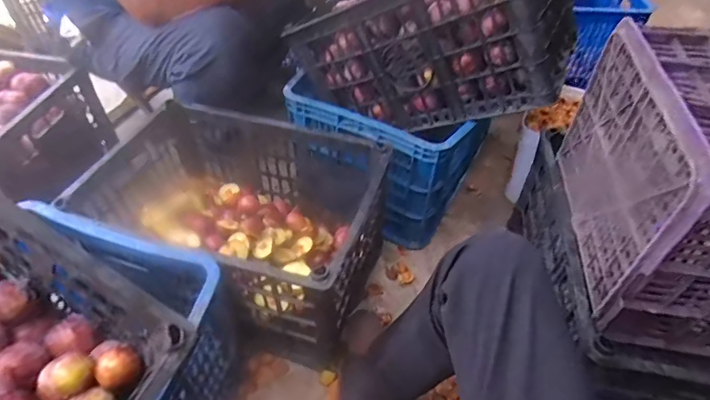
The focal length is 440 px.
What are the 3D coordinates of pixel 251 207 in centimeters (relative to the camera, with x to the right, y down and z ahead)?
(-21.4, 1.6, 90.4)

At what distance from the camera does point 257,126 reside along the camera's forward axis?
858mm

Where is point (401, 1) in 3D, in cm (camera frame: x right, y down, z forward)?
(8.0, -34.3, 75.5)

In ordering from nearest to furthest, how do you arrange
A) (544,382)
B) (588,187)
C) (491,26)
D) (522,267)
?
(544,382)
(522,267)
(588,187)
(491,26)

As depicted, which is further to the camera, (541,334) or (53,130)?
(53,130)

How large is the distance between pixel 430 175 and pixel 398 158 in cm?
6.9

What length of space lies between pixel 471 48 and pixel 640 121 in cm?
32.2

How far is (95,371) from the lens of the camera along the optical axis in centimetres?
49.9

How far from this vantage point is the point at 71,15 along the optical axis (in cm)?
89.3

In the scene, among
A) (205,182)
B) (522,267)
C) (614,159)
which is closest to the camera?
(522,267)

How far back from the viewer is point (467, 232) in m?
1.052

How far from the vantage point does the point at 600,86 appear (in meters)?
0.652

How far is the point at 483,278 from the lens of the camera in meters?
0.454

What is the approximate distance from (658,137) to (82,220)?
775 millimetres

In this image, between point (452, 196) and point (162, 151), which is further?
point (452, 196)

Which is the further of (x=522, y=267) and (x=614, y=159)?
(x=614, y=159)

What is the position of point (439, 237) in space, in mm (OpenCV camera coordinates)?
(197, 87, 1018)

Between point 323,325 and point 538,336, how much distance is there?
35.7cm

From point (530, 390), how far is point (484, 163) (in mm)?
840

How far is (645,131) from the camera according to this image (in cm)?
51.6

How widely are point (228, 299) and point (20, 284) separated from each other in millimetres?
270

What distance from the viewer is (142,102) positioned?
118.6 centimetres

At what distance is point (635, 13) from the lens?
47.30 inches
